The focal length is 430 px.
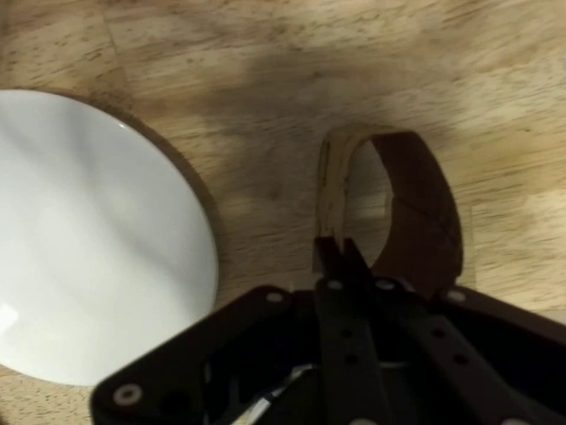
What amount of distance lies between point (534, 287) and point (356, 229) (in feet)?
0.336

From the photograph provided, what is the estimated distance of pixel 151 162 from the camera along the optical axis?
0.662ft

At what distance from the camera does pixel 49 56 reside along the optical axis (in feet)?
0.646

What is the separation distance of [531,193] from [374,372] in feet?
0.575

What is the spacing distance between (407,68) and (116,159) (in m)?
0.141

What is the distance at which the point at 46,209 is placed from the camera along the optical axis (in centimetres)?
21.9

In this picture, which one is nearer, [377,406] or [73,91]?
[377,406]

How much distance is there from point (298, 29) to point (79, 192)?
133mm

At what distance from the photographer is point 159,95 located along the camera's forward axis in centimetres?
20.4

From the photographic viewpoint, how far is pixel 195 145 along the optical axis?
8.40 inches

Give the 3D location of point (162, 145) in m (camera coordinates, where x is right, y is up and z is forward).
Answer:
(-0.061, 0.034, 0.214)

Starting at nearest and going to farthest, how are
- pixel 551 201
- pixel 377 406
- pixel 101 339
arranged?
pixel 377 406 → pixel 551 201 → pixel 101 339

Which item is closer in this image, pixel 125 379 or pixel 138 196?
pixel 125 379

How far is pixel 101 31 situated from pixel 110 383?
16.5cm

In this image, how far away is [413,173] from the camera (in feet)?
0.627

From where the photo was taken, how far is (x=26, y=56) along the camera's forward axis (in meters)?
0.197

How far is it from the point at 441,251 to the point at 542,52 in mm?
101

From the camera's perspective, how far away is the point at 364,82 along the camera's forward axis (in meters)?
0.200

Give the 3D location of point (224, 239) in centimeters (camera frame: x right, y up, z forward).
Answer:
(-3.2, -1.5, 23.4)

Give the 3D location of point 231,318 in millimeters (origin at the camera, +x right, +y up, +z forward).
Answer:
(-13, -27, 109)

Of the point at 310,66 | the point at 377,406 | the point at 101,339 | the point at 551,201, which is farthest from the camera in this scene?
the point at 101,339

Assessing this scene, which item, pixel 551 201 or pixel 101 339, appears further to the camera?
pixel 101 339

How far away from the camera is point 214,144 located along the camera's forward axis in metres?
0.213
